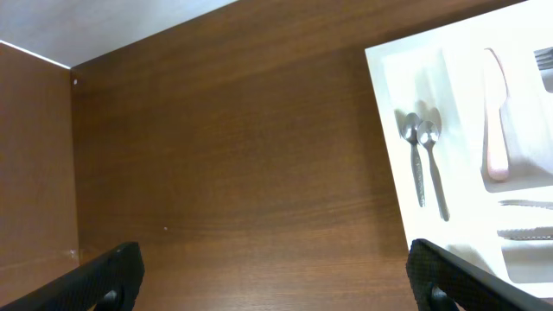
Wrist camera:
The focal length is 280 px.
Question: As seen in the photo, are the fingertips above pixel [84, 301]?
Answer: Yes.

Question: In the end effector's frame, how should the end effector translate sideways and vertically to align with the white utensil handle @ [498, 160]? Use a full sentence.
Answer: To center the white utensil handle @ [498, 160] on the tool axis, the gripper moves 29.2 cm right and 9.3 cm down.

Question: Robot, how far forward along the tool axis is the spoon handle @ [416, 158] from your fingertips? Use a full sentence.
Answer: Ignoring sideways offset, the spoon handle @ [416, 158] is ahead of the fingertips along the tool axis by 28.6 cm.

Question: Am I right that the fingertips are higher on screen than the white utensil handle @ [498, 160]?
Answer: No.

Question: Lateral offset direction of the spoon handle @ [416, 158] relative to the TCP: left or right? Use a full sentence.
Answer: The lateral correction needed for the spoon handle @ [416, 158] is to the right.

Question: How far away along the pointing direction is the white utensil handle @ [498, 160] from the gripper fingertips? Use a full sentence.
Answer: The forward distance from the fingertips along the gripper's axis to the white utensil handle @ [498, 160] is 25.6 cm.

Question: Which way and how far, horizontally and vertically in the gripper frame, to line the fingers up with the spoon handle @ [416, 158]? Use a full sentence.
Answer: The in-plane displacement from the gripper axis to the spoon handle @ [416, 158] amounts to 19.8 cm right and 10.6 cm down.

